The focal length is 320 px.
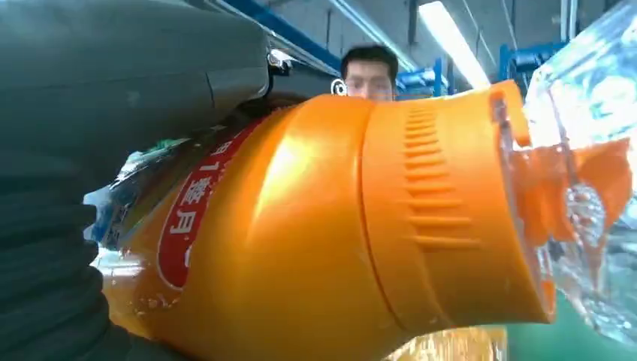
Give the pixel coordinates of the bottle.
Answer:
[315, 241]

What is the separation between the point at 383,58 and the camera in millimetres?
739
